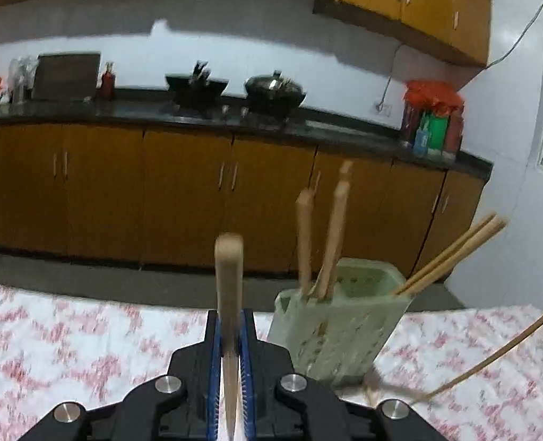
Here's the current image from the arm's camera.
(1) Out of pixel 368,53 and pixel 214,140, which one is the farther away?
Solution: pixel 368,53
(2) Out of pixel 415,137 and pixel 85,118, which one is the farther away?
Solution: pixel 415,137
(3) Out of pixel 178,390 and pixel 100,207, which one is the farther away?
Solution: pixel 100,207
